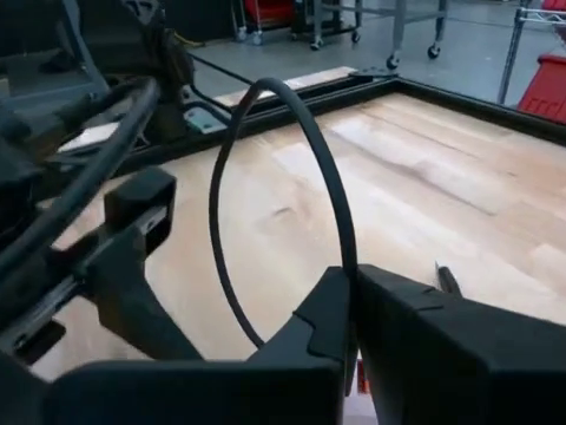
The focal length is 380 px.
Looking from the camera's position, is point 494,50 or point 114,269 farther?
point 494,50

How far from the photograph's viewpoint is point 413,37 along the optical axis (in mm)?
3881

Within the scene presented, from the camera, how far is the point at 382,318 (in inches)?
3.10

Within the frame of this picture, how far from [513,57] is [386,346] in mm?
1457

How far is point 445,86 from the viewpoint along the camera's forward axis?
2670 millimetres

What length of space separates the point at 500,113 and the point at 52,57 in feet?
9.771

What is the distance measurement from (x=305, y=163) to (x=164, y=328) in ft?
0.949

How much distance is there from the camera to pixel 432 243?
0.300 meters

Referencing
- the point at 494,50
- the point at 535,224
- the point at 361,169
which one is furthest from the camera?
the point at 494,50

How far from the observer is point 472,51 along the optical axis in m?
3.336

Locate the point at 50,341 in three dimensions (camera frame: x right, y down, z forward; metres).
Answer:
(-0.115, 0.064, 0.196)

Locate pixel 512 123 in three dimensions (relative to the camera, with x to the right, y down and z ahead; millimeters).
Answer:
(290, -112, 461)

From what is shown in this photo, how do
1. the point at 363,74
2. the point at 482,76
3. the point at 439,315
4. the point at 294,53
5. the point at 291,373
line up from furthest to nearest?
the point at 294,53 > the point at 482,76 > the point at 363,74 > the point at 439,315 > the point at 291,373

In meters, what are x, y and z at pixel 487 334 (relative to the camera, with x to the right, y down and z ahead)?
(0.028, 0.017, 0.050)

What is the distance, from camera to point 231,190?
0.396m

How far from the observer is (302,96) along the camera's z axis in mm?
577

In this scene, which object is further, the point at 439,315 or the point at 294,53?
the point at 294,53

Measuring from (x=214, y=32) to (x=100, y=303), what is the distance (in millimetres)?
4661

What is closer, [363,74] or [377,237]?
[377,237]

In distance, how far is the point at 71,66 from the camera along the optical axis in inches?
94.12

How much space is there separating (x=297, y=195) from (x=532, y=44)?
353.3 centimetres

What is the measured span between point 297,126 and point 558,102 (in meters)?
1.099

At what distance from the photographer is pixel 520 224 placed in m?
0.309
